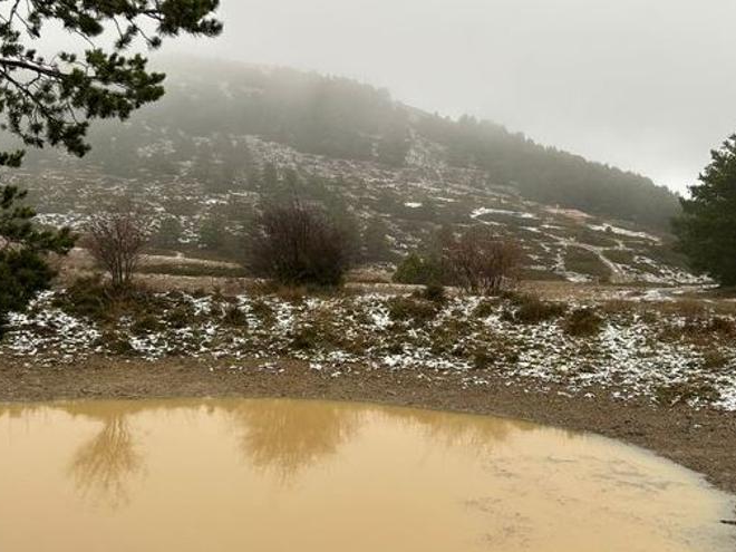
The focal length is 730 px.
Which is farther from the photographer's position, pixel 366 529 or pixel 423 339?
pixel 423 339

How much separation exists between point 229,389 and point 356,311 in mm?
6464

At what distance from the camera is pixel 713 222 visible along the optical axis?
36041 mm

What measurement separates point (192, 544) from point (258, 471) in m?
3.34

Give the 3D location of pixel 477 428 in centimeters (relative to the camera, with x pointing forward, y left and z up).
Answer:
(1649, -250, -347)

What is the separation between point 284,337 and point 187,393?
175 inches

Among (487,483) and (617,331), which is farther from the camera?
(617,331)

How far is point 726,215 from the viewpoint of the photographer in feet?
117

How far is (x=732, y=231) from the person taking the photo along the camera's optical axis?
35719mm

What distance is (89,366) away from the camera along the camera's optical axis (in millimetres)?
20107

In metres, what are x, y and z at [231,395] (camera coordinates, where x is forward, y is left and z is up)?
(18.59, 3.43, -3.00)

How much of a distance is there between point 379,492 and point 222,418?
226 inches

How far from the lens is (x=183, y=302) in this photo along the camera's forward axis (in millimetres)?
24527

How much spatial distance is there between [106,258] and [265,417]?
497 inches

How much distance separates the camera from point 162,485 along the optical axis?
40.0 ft

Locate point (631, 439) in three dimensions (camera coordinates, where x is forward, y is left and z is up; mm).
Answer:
(15575, -5714, -3554)

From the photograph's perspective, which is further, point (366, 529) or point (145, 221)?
point (145, 221)

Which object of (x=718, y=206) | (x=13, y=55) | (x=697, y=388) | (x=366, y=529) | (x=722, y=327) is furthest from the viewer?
(x=718, y=206)

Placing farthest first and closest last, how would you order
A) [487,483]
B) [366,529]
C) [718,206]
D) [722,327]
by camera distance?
1. [718,206]
2. [722,327]
3. [487,483]
4. [366,529]

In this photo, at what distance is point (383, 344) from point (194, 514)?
1184 centimetres

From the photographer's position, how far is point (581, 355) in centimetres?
2085

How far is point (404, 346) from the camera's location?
2210 centimetres

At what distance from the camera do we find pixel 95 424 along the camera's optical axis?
52.6 feet
